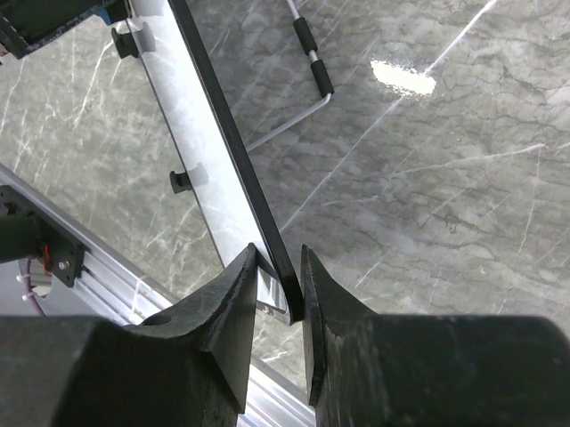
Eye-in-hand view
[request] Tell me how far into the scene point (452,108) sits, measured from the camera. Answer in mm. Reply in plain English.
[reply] The estimated depth of point (452,108) from the camera is 229 mm.
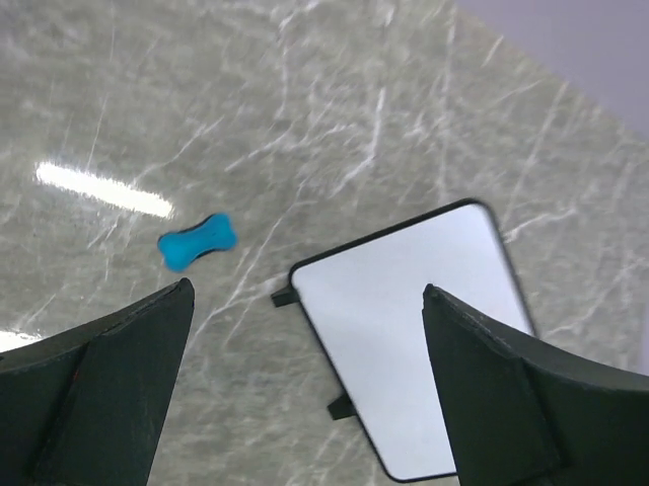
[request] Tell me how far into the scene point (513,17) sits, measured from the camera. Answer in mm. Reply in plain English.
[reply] The estimated depth of point (513,17) from the camera is 548 mm.
